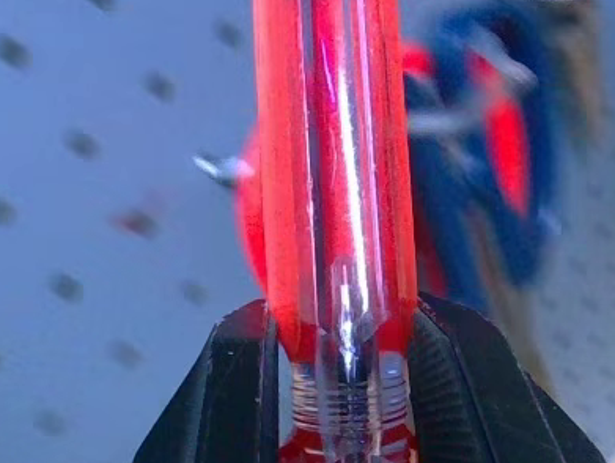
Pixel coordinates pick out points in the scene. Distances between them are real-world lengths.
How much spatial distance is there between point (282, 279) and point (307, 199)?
0.043 ft

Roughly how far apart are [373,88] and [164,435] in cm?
5.8

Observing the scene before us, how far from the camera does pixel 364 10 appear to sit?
0.311 feet

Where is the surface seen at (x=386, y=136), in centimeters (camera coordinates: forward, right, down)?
(9.5, 1.2, -1.4)

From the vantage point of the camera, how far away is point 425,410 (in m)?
0.084

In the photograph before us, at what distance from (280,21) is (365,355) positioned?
2.06 inches

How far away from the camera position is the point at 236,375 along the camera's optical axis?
75 mm

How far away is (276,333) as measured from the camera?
0.300 ft

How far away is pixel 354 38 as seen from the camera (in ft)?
0.308

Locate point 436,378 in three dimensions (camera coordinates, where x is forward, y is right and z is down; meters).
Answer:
(0.079, 0.016, 0.019)

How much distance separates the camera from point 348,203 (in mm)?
92

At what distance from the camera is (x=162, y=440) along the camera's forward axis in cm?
6.6

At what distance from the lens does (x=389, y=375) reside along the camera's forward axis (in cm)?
9.1

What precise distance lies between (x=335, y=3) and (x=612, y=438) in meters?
0.314

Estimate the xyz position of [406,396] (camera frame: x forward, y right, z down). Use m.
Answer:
(0.093, 0.015, 0.025)

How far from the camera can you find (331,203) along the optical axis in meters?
0.092

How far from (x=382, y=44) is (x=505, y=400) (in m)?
0.056

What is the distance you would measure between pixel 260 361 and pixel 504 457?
32mm
